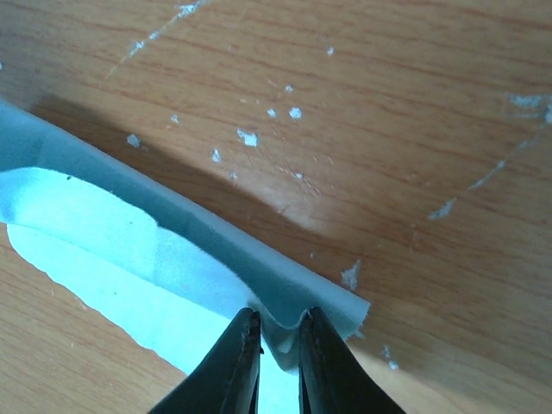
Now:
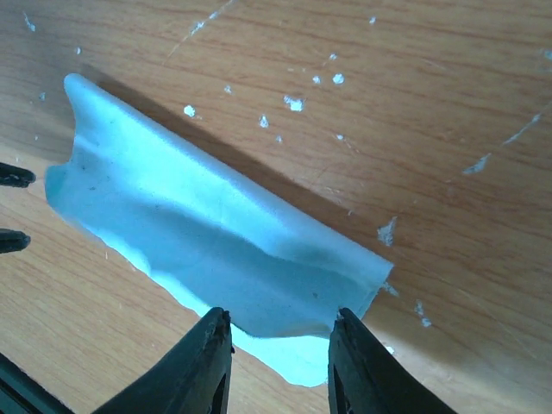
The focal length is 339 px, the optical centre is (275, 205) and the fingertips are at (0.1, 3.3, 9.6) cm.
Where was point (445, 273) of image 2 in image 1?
[411, 318]
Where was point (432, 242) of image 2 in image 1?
[398, 287]
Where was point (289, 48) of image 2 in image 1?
[240, 77]
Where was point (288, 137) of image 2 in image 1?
[243, 174]
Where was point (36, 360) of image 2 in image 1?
out of view
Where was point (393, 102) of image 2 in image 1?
[355, 141]
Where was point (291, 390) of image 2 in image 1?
out of view
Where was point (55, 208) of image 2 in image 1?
out of view
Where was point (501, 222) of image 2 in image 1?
[467, 269]
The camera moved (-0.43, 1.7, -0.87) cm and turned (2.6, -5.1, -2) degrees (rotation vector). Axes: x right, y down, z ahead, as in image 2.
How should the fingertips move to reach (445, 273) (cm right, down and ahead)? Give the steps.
Same point in image 1: (411, 318)
Lens distortion: small
Without the rotation = (411, 318) rotated by (-2.6, 5.1, 2) degrees = (446, 346)
Disparity in y = 346 − 273 = 73 px
Pixels from centre = 346 − 205 = 141 px
Depth = (focal length × move down − pixels from centre × move ahead) / disparity = (339 × 1.7 − 141 × (-0.87)) / 73 = (576.3 − (-122.67)) / 73 = 698.97 / 73 = 9.6 cm
Right of the camera = (x − centre x) × depth / focal length = (445 − 275) × 9.6 / 339 = 4.8 cm
Down from the camera = (y − centre y) × depth / focal length = (273 − 205) × 9.6 / 339 = 1.9 cm
From the fingertips = (right, down, depth) − fingertips = (4.8, 1.9, 9.6) − (0.1, 3.3, 9.6) = (4.7, -1.4, 0.0) cm
Between the fingers? maybe
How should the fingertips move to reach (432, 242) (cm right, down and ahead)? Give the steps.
Same point in image 1: (398, 287)
Lens distortion: small
Without the rotation = (398, 287) rotated by (-2.6, 5.1, 2) degrees = (432, 312)
Disparity in y = 312 − 242 = 70 px
Pixels from centre = 312 − 205 = 107 px
Depth = (focal length × move down − pixels from centre × move ahead) / disparity = (339 × 1.7 − 107 × (-0.87)) / 70 = (576.3 − (-93.09)) / 70 = 669.39 / 70 = 9.6 cm
Right of the camera = (x − centre x) × depth / focal length = (432 − 275) × 9.6 / 339 = 4.4 cm
Down from the camera = (y − centre y) × depth / focal length = (242 − 205) × 9.6 / 339 = 1.0 cm
From the fingertips = (right, down, depth) − fingertips = (4.4, 1.0, 9.6) − (0.1, 3.3, 9.6) = (4.3, -2.3, 0.0) cm
Between the fingers? no
